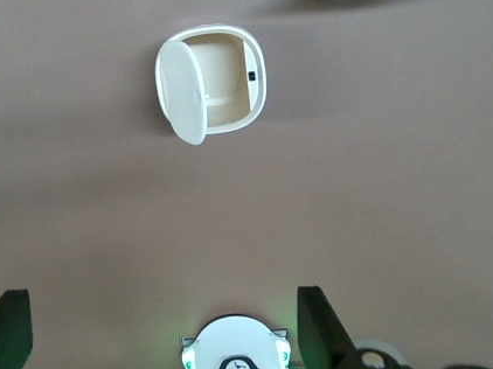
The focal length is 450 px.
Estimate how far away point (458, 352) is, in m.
0.80
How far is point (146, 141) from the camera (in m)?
0.71
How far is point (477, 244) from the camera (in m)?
0.75
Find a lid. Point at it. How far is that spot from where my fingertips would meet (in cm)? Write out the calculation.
Where the fingertips would meet: at (168, 282), depth ≈ 15.5 cm
Lid: at (180, 74), depth ≈ 53.9 cm
Forward = object depth − fingertip depth = 53.9 − 15.5 = 38.4 cm
Right of the fingertips ≈ -1.0 cm
Down from the fingertips ≈ -11.8 cm
Straight-line distance = √(forward² + right² + down²) = √(38.4² + (-1.0)² + (-11.8)²) = 40.2 cm
